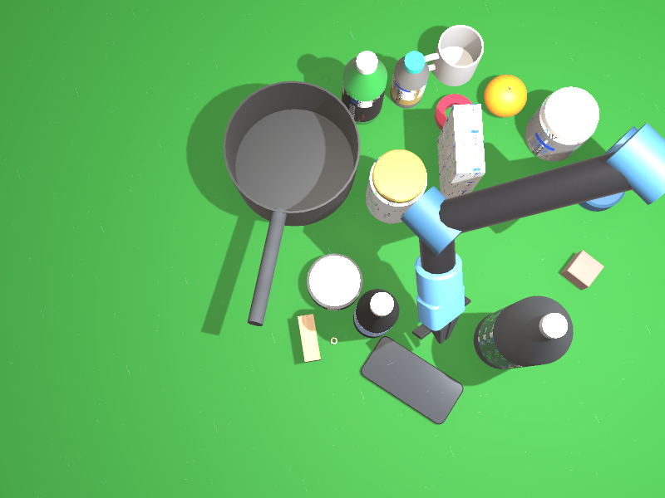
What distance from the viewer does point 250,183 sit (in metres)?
1.356

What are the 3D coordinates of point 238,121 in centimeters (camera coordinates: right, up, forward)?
(-14.2, 19.2, 129.5)

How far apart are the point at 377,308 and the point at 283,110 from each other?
0.430 m

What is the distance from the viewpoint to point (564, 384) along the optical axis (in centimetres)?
131.3

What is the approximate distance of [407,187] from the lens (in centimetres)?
120.6

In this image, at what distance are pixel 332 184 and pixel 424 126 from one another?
177 mm

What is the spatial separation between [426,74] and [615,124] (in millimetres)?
336

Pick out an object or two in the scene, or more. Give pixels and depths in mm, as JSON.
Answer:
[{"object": "can", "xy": [334, 281], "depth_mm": 1301}, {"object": "jar", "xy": [395, 185], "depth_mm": 1206}]

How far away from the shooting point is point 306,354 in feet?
4.204

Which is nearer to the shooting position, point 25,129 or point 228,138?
point 228,138

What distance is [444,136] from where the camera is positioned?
129.7 cm

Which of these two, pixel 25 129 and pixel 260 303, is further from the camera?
pixel 25 129

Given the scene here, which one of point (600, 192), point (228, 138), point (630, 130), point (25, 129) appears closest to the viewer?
point (600, 192)

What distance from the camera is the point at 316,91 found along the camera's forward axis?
1.285 m

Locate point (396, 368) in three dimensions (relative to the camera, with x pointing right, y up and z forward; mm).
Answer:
(98, -181, 1307)

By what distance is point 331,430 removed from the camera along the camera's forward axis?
4.261ft

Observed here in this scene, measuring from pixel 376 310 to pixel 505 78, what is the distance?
469 millimetres

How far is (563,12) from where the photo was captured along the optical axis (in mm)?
1412
